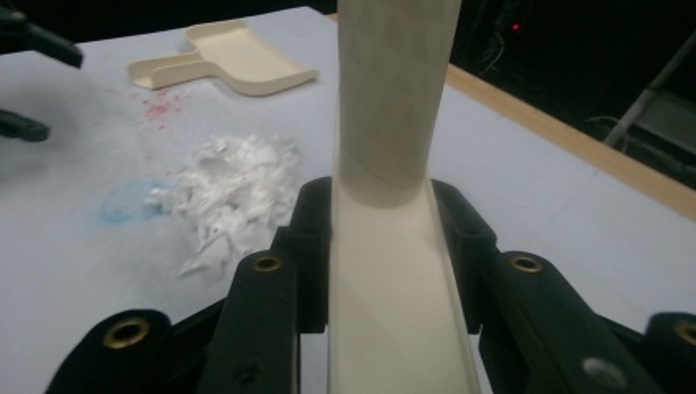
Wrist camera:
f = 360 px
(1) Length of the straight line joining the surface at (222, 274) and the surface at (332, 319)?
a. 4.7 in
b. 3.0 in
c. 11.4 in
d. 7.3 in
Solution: d
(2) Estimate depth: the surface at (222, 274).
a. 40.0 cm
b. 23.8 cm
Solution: b
